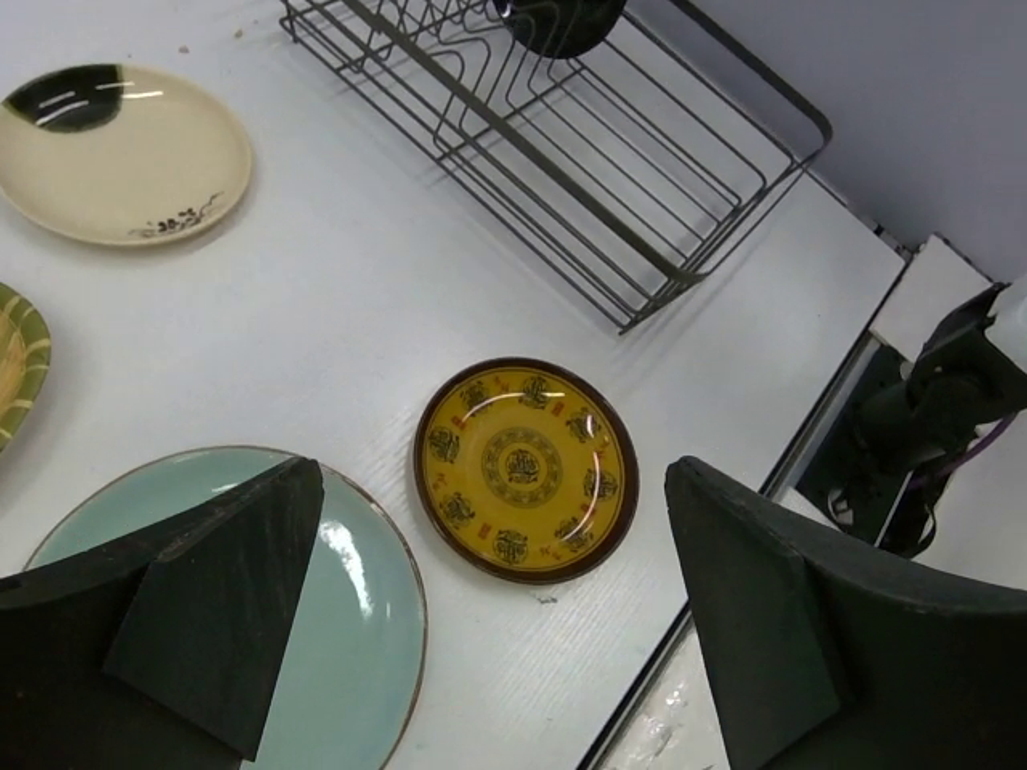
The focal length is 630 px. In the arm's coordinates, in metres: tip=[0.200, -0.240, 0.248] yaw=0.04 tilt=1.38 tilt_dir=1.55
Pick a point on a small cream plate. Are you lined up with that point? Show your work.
Small cream plate: at (119, 153)
Spot straight below the gripper: (388, 611)
Error right in the image: about -0.207 m
Error up in the image: about 0.284 m
Image right, in the arm's axes = (cos(yaw), sin(yaw)) = (cos(0.04), sin(0.04)) = (0.999, 0.040)
Image up, in the arm's axes = (-sin(yaw), cos(yaw)) = (-0.040, 0.999)
Move = error right * image right + error up * image up = -0.207 * (0.999, 0.040) + 0.284 * (-0.040, 0.999) = (-0.218, 0.275) m
Goal = tip + move = (0.200, -0.240) + (-0.218, 0.275) = (-0.018, 0.035) m
Length of the move = sqrt((-0.218)^2 + 0.275^2) = 0.351 m
Lined up (within 0.02 m)? 0.351 >= 0.02, so no
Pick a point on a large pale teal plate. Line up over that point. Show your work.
Large pale teal plate: at (347, 688)
Spot straight below the gripper: (388, 611)
Error right in the image: about -0.017 m
Error up in the image: about -0.039 m
Image right, in the arm's axes = (cos(yaw), sin(yaw)) = (cos(0.04), sin(0.04)) = (0.999, 0.040)
Image up, in the arm's axes = (-sin(yaw), cos(yaw)) = (-0.040, 0.999)
Move = error right * image right + error up * image up = -0.017 * (0.999, 0.040) + (-0.039) * (-0.040, 0.999) = (-0.015, -0.040) m
Goal = tip + move = (0.200, -0.240) + (-0.015, -0.040) = (0.185, -0.280) m
Length of the move = sqrt((-0.015)^2 + (-0.040)^2) = 0.043 m
Lined up to begin with (within 0.02 m)? 0.043 >= 0.02, so no
